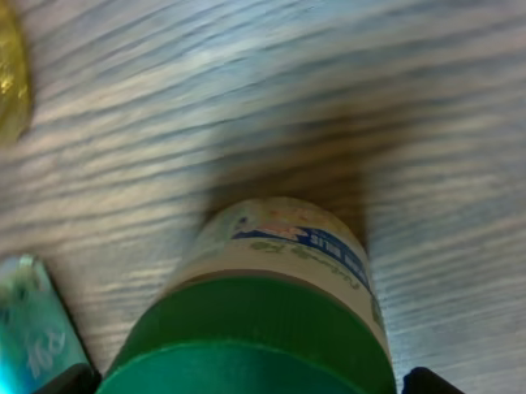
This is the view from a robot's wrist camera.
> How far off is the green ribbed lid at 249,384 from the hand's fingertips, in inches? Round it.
The green ribbed lid at 249,384 is 1 in away.
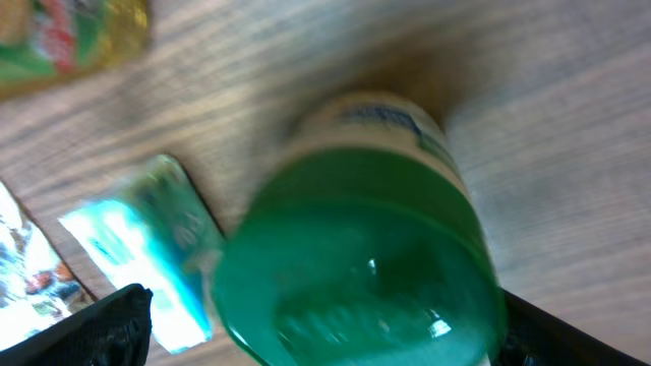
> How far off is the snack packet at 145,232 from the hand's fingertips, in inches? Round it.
The snack packet at 145,232 is 3 in away.
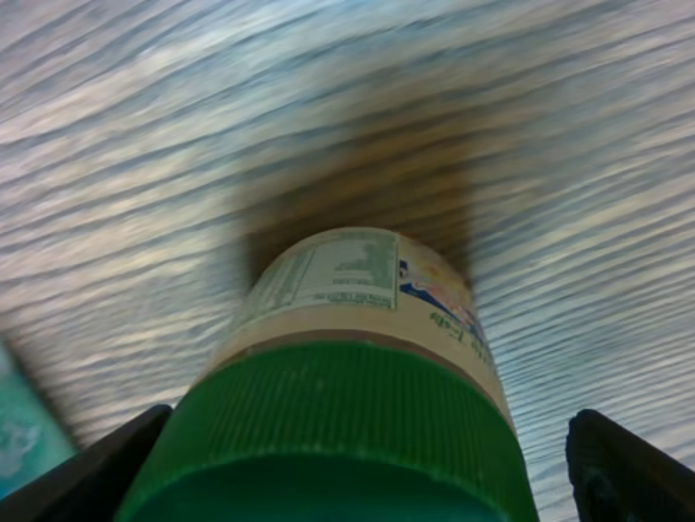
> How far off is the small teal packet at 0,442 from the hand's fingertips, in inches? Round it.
The small teal packet at 0,442 is 5 in away.
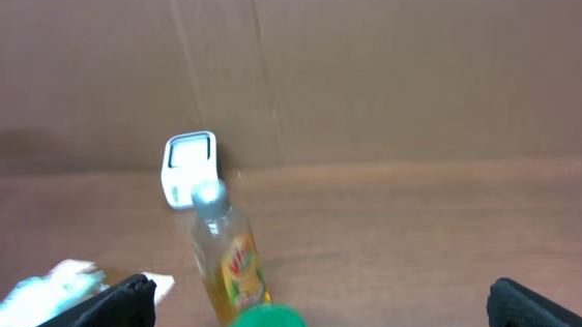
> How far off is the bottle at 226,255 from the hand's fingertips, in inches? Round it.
The bottle at 226,255 is 9 in away.
